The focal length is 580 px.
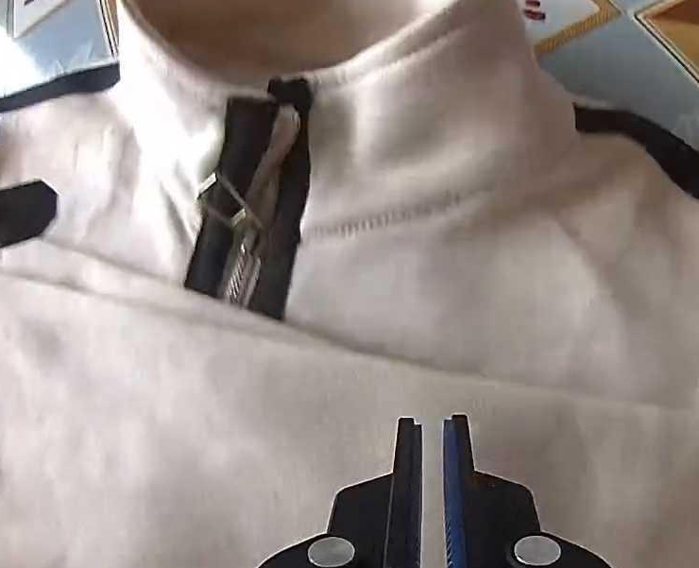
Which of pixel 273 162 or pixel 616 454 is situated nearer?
pixel 616 454

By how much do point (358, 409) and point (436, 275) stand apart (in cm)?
4.2

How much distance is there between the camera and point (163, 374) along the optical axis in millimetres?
160

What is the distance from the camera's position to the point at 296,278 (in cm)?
16.7

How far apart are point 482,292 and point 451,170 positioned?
0.035 m

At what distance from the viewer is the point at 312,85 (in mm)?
163

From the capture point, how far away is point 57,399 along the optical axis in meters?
0.168

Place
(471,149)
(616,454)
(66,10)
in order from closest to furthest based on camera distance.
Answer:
(616,454)
(471,149)
(66,10)

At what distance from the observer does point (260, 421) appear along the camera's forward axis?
149 mm

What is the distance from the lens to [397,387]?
14.2 centimetres

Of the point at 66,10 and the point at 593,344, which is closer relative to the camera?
the point at 593,344

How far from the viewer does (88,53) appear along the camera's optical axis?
0.241 meters

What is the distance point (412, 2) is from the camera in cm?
17.2

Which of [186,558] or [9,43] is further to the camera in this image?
[9,43]

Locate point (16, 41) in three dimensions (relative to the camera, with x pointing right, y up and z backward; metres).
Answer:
(-0.187, 0.131, -0.262)

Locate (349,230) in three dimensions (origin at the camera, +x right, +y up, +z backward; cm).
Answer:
(0.0, 1.5, -16.6)

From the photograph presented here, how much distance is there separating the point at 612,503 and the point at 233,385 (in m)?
0.101

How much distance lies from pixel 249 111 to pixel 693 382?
14.5 cm

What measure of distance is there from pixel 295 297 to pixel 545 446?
0.080 m

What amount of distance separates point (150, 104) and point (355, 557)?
0.157 m

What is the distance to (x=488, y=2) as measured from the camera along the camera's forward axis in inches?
5.89

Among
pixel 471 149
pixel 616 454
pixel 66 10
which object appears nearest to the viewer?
pixel 616 454

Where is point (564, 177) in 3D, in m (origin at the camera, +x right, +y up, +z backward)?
(0.061, 0.031, -0.158)
